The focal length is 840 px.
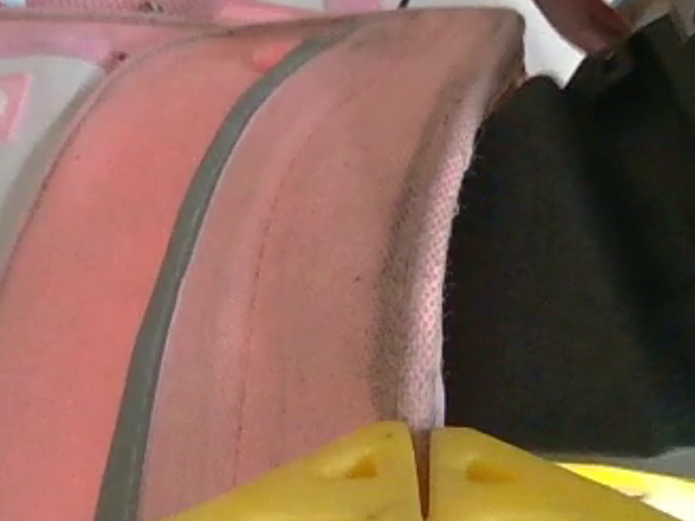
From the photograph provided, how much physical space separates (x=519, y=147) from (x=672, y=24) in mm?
30

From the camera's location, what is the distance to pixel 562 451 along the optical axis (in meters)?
0.109

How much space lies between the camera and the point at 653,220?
0.118m

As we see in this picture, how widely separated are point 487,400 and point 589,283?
2.2cm

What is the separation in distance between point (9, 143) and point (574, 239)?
23.6 centimetres

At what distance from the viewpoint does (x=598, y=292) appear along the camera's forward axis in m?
0.112

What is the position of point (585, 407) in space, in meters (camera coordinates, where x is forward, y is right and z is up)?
(0.109, 0.031, -0.019)

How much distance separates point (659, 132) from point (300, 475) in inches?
2.98

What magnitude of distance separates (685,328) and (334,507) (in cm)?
5.9

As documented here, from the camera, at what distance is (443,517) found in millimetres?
73

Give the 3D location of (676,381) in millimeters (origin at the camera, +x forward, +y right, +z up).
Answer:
(106, 42, -15)

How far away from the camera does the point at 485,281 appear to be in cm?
12.5

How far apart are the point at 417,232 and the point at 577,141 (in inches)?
1.10

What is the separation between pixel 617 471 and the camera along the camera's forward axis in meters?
0.105

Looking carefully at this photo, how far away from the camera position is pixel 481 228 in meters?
0.128

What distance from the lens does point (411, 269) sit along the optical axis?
4.84 inches

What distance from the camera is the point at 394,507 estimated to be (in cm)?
7.5

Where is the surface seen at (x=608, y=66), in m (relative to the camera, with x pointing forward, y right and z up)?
(0.129, 0.042, 0.031)
